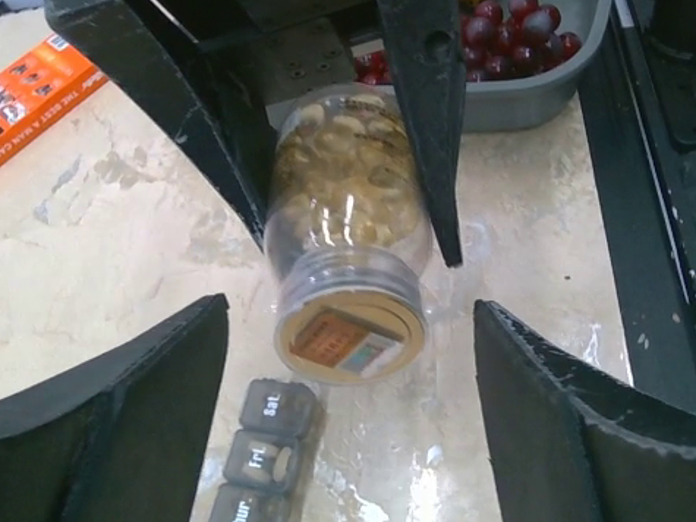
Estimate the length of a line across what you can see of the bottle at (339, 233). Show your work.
Real size ≈ 4.8 cm
Opposite edges: (265, 233), (430, 233)
Size in pixels = 430 - 265 = 165 px
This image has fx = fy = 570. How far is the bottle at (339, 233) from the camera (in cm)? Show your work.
Distance from the camera = focal length · real size / size in pixels = 570 · 4.8 / 165 = 16.6 cm
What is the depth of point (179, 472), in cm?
11.1
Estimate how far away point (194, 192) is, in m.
0.46
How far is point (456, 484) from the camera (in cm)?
29.5
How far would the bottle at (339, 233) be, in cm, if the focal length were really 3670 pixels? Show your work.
Distance from the camera = focal length · real size / size in pixels = 3670 · 4.8 / 165 = 106.8 cm
